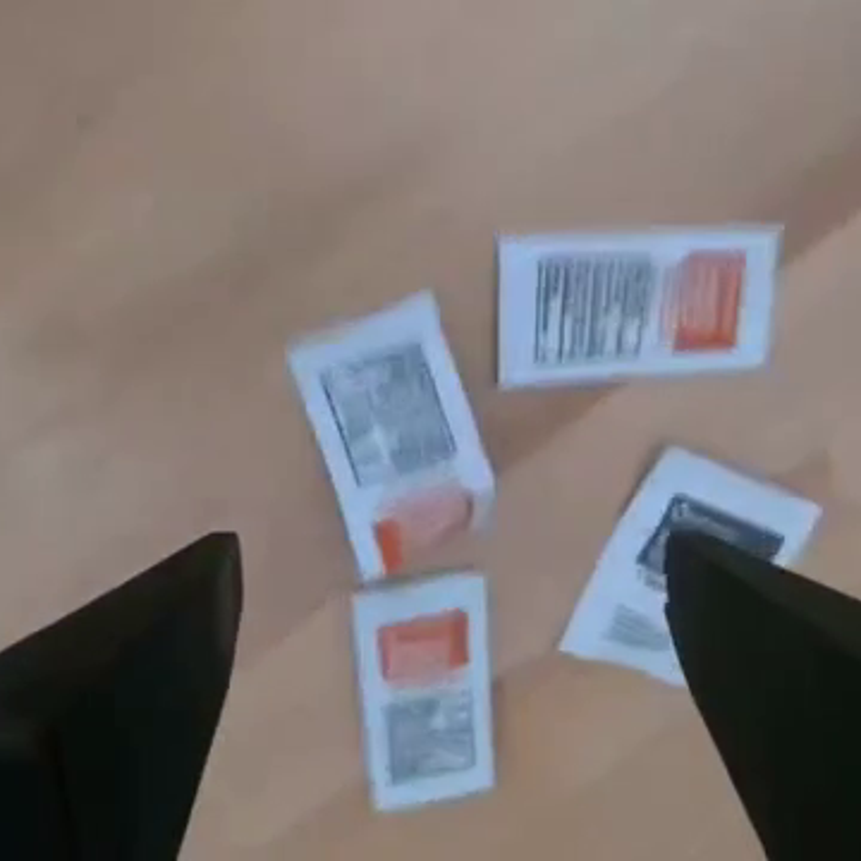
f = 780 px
If my eyes are on the small white orange-banded paper packet near <625, 302> and I'm where the camera is, should I glance left or right to spot the orange-printed packet near <422, 620>?
Options: right | left
left
If this image were shown on a transparent display and viewed from its front, is the orange-printed packet near <422, 620> to the left or right of the small white orange-banded paper packet near <625, 302>?
Options: right | left
left
If the picture loses rows of pixels from its top, does the small white orange-banded paper packet near <625, 302> outlast the orange-printed packet near <422, 620>?
Options: yes | no
no
